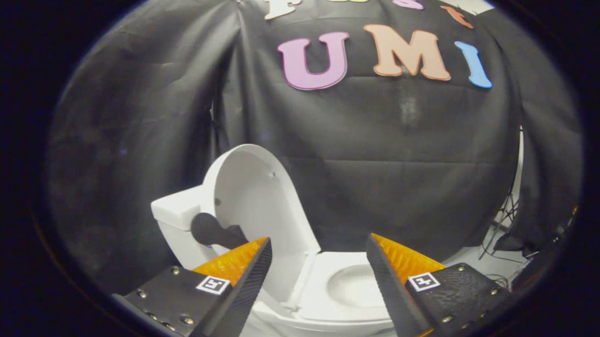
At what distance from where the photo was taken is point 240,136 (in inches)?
31.00

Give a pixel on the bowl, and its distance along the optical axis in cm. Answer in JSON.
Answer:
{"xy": [358, 288], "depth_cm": 38.7}

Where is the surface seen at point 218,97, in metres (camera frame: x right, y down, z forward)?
(-0.403, -0.388, 0.766)

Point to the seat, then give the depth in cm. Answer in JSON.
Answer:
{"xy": [324, 283], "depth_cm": 39.1}

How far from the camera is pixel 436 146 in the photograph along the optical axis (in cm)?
58.1

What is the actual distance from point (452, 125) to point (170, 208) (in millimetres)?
925

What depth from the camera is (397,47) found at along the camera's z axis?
20.75 inches

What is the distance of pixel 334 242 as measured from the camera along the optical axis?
0.786 metres

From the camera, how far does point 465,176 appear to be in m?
0.542

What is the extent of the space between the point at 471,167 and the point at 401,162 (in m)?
0.352

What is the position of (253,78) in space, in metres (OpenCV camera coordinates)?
(-0.232, -0.491, 0.759)

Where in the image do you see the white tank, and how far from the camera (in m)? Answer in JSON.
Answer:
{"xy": [174, 211], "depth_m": 0.220}

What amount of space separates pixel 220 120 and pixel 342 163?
0.599 metres

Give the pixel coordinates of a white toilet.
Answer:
(349, 319)

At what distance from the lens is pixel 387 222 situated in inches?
27.00

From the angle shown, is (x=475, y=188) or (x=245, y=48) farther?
(x=245, y=48)

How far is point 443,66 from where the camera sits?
0.487 m

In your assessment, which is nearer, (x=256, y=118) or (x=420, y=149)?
(x=420, y=149)

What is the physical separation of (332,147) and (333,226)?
40.0cm

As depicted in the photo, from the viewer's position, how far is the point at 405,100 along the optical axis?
1.941 ft
